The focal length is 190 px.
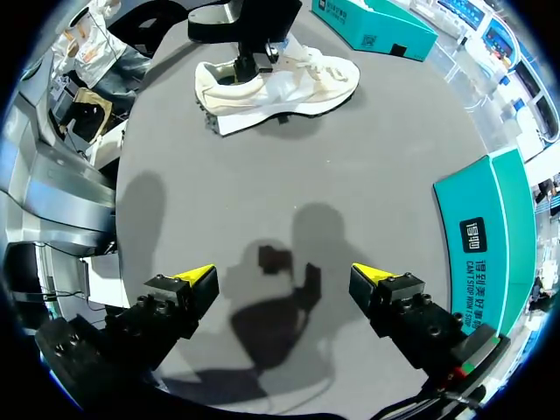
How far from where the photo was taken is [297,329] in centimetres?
21.9

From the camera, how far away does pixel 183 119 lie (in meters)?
0.30

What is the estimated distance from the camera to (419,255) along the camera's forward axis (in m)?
0.24

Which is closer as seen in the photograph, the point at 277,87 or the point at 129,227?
the point at 277,87

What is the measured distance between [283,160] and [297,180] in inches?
1.48

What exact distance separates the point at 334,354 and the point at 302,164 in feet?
1.00

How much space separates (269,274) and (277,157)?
0.17 m

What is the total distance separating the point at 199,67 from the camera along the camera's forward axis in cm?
18.2

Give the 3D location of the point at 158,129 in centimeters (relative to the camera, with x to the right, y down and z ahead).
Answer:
(-26.0, -15.0, 30.0)

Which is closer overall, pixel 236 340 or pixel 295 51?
pixel 295 51

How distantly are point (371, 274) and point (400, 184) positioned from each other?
0.24 metres

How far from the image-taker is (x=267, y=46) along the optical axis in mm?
174

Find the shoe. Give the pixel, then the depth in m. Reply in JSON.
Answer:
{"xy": [280, 83], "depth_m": 0.222}

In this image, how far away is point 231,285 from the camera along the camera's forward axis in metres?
0.23

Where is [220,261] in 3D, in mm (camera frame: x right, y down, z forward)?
(-91, 85, 243)

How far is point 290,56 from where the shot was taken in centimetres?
19.3

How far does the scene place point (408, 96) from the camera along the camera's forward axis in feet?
1.02

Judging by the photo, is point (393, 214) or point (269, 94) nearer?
point (269, 94)
